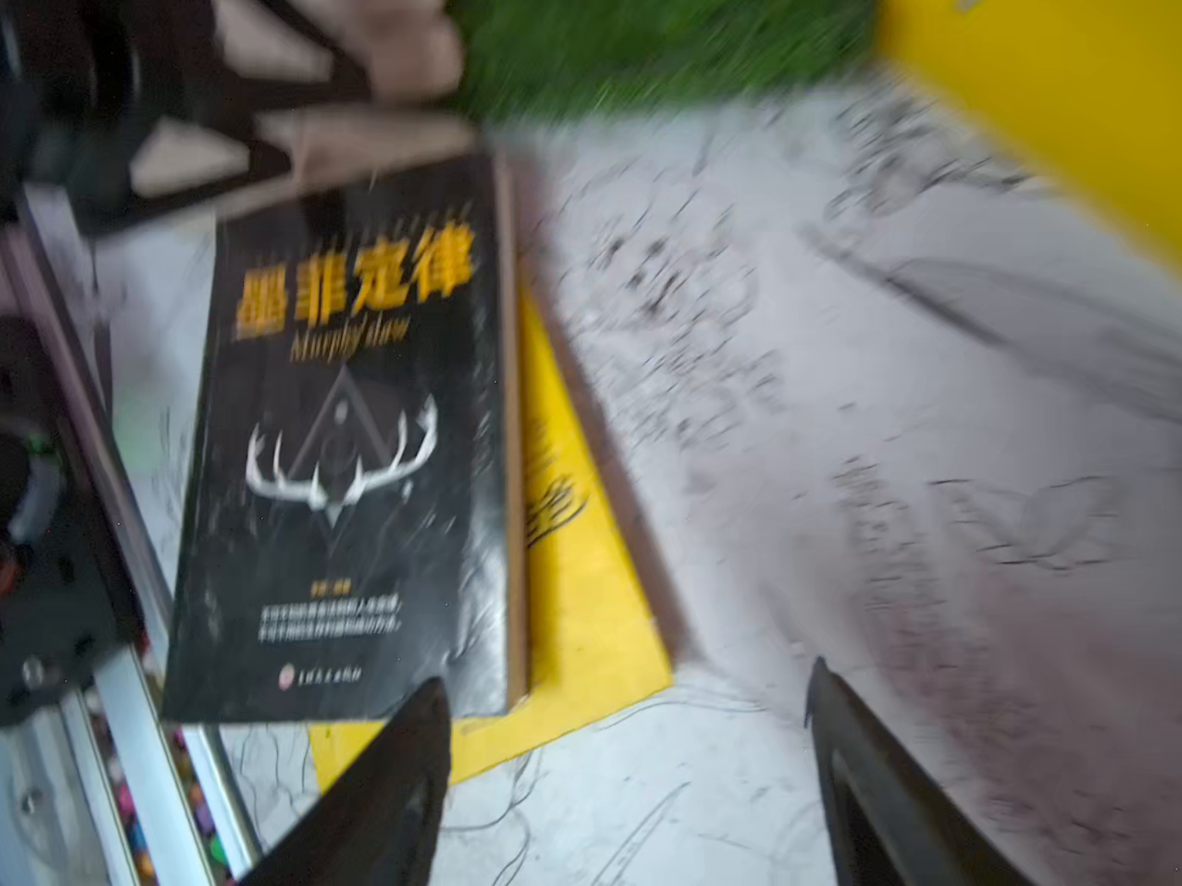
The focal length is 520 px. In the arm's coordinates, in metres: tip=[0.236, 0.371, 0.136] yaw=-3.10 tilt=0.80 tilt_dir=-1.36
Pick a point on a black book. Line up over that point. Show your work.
Black book: pixel (351, 556)
Going straight down, the gripper lands at: (675, 646)
Error right in the image ≈ -0.118 m
Error up in the image ≈ 0.032 m
Image right, in the arm's axes = (cos(yaw), sin(yaw)) = (cos(-3.10), sin(-3.10)) = (-0.999, -0.042)
Image up, in the arm's axes = (-sin(yaw), cos(yaw)) = (0.042, -0.999)
Move = error right × image right + error up × image up = -0.118 × (-0.999, -0.042) + 0.032 × (0.042, -0.999) = (0.119, -0.027) m
Goal = tip + move = (0.236, 0.371) + (0.119, -0.027) = (0.355, 0.344) m
Length of the move = √(0.119² + (-0.027)²) = 0.122 m
Already lined up (within 0.02 m)? 0.122 ≥ 0.02, so no
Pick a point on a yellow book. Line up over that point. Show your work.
Yellow book: pixel (598, 659)
Going straight down, the gripper lands at: (675, 646)
Error right in the image ≈ -0.027 m
Error up in the image ≈ -0.003 m
Image right, in the arm's axes = (cos(yaw), sin(yaw)) = (cos(-3.10), sin(-3.10)) = (-0.999, -0.042)
Image up, in the arm's axes = (-sin(yaw), cos(yaw)) = (0.042, -0.999)
Move = error right × image right + error up × image up = -0.027 × (-0.999, -0.042) + (-0.003) × (0.042, -0.999) = (0.027, 0.004) m
Goal = tip + move = (0.236, 0.371) + (0.027, 0.004) = (0.263, 0.375) m
Length of the move = √(0.027² + 0.004²) = 0.027 m
Already lined up (within 0.02 m)? 0.027 ≥ 0.02, so no
